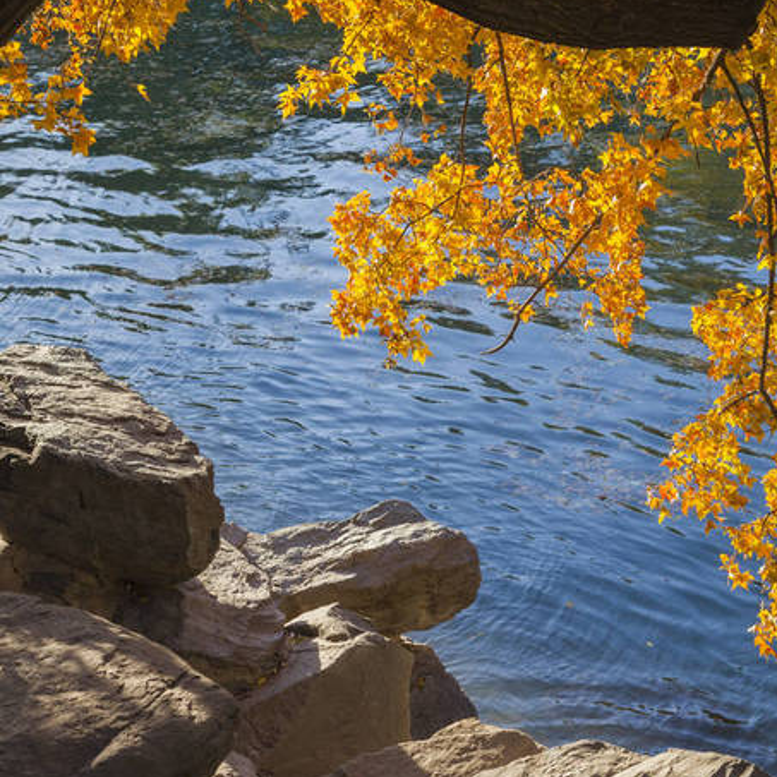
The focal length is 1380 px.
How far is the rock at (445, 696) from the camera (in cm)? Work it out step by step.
Opposite edges: (423, 643), (423, 739)
Physical size ≈ 37.2 cm
Size in pixels = 739 − 643 = 96 px
Depth = focal length × physical size / size in pixels = 1380 × 37.2 / 96 = 534.8 cm
